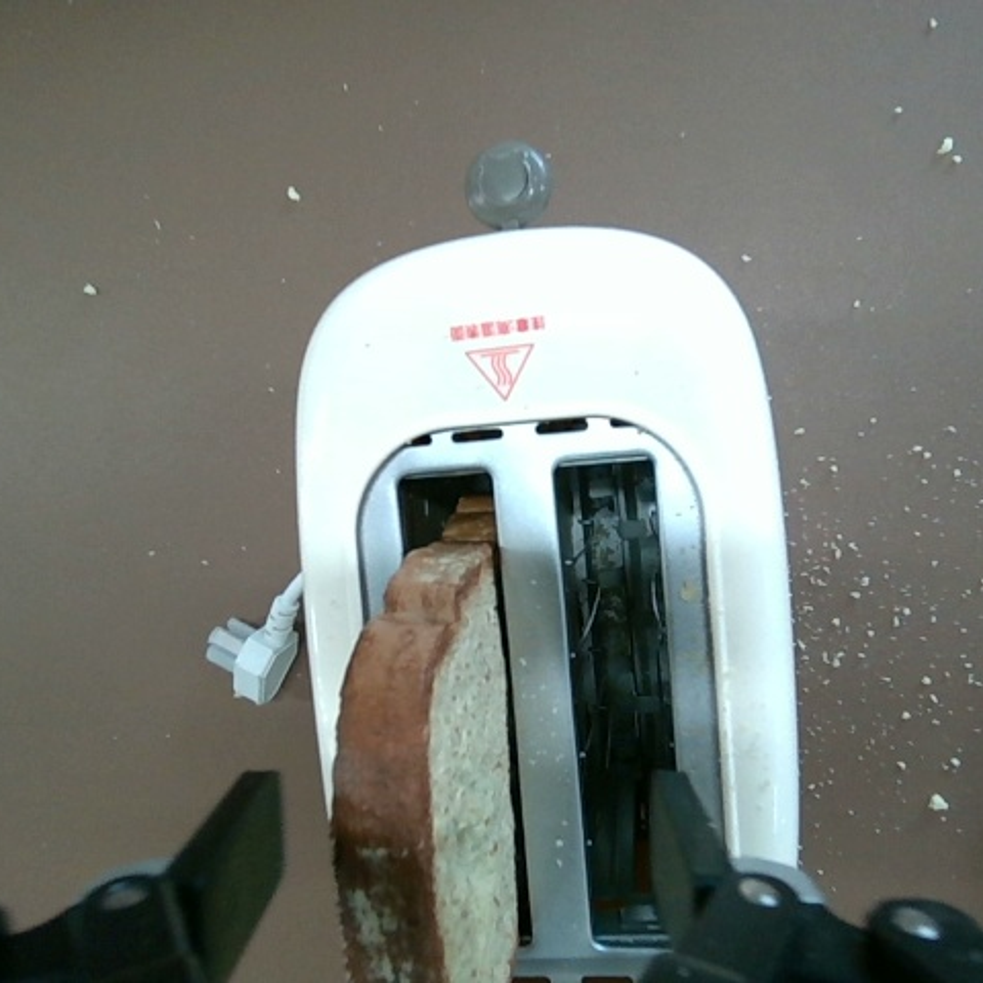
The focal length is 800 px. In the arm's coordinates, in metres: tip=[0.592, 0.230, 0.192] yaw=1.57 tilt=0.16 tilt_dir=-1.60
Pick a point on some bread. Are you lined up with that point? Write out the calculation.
Bread: pixel (420, 768)
Going straight down, the gripper lands at: (466, 800)
Error right in the image ≈ -0.003 m
Error up in the image ≈ 0.017 m
Image right, in the arm's axes = (cos(yaw), sin(yaw)) = (cos(1.57), sin(1.57)) = (0.001, 1.000)
Image up, in the arm's axes = (-sin(yaw), cos(yaw)) = (-1.000, 0.001)
Move = error right · image right + error up · image up = -0.003 · (0.001, 1.000) + 0.017 · (-1.000, 0.001) = (-0.017, -0.003) m
New position = tip + move = (0.592, 0.230) + (-0.017, -0.003) = (0.575, 0.227) m
Distance to move = √((-0.017)² + (-0.003)²) = 0.017 m
Lined up (within 0.02 m)? 0.017 < 0.02, so yes
